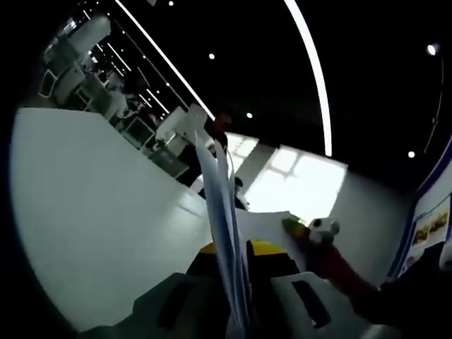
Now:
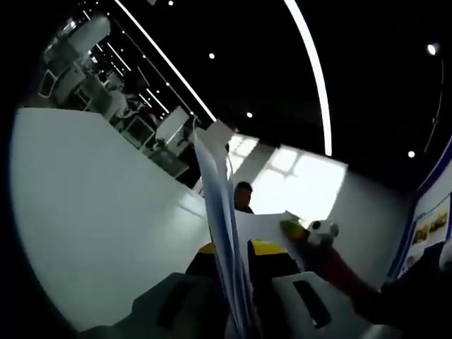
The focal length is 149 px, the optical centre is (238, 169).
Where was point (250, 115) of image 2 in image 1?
[250, 115]
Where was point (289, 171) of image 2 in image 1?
[289, 172]
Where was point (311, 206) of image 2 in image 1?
[311, 206]
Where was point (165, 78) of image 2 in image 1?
[165, 78]
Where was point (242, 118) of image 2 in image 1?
[242, 118]
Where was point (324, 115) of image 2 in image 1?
[324, 115]
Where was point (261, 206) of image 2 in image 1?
[260, 207]
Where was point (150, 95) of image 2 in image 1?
[150, 95]
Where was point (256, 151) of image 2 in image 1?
[255, 151]
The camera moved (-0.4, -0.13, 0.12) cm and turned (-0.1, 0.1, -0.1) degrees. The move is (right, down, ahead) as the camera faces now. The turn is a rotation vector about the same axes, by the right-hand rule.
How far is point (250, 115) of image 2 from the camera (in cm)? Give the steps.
In image 1: (250, 115)
Lens distortion: small
Without the rotation = (250, 115) rotated by (0.1, -0.1, 0.1) degrees = (250, 115)
Parallax in x = 250 − 250 = 0 px, too small to triangulate
Depth by eye ≈ 311.9 cm
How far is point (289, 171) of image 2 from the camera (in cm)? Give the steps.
In image 1: (289, 172)
Lens distortion: small
Without the rotation = (289, 172) rotated by (0.1, -0.1, 0.1) degrees = (289, 172)
Parallax in y = 172 − 171 = 1 px, too small to triangulate
Depth by eye ≈ 300.4 cm
